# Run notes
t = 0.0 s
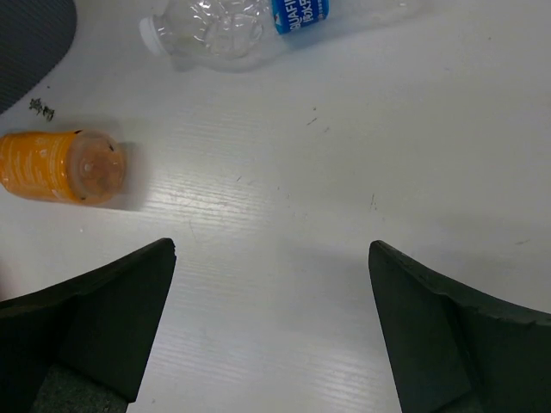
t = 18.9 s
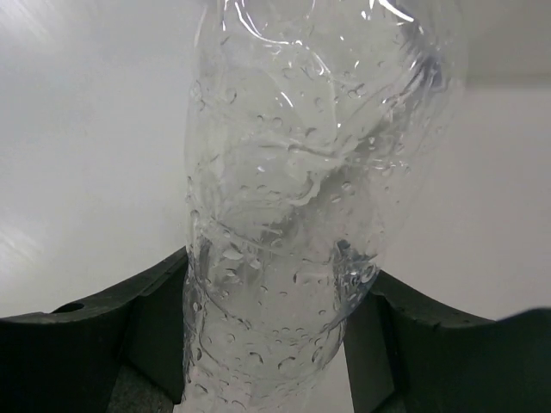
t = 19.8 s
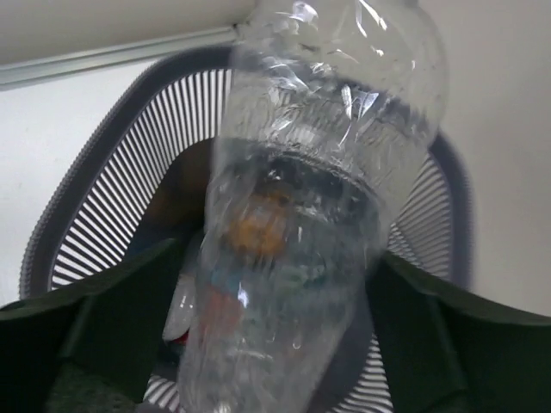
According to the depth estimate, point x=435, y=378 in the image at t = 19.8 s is 0.08 m from the camera.
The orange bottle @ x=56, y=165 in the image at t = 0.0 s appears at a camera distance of 0.25 m.
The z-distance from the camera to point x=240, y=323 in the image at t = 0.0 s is 0.29 m.
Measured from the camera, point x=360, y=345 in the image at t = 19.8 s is 0.28 m away.
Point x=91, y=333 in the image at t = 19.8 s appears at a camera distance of 0.08 m.
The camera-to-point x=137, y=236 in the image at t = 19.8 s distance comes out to 0.28 m.
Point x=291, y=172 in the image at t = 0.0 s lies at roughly 0.29 m from the camera.
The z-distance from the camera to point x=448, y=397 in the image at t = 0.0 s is 0.08 m.
